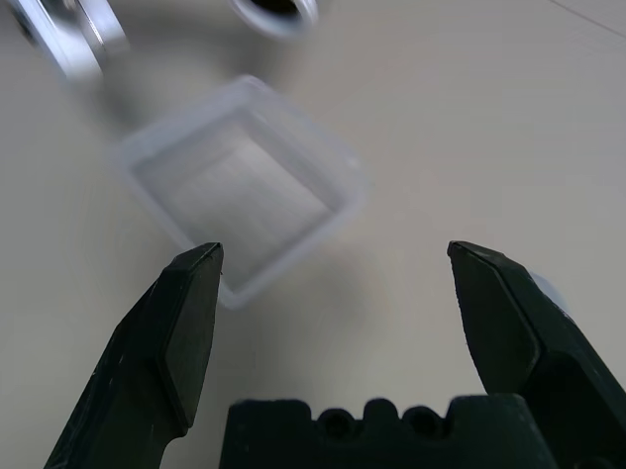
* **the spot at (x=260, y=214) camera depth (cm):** 25.2
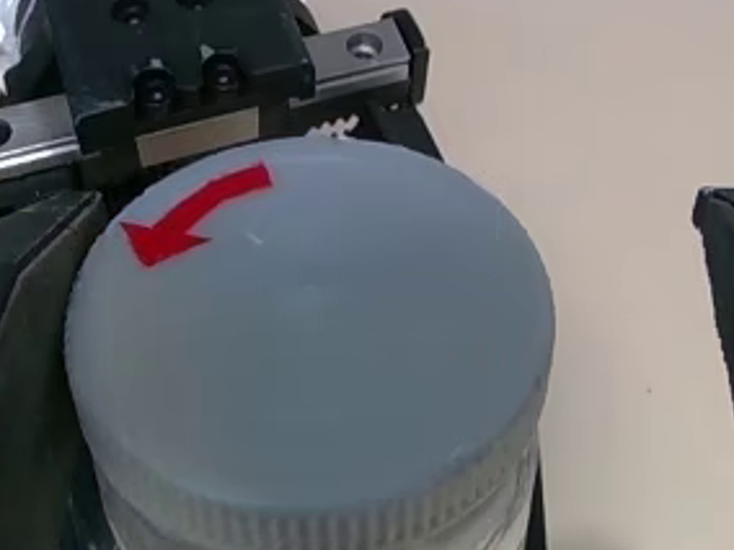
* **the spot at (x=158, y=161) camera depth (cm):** 14.8
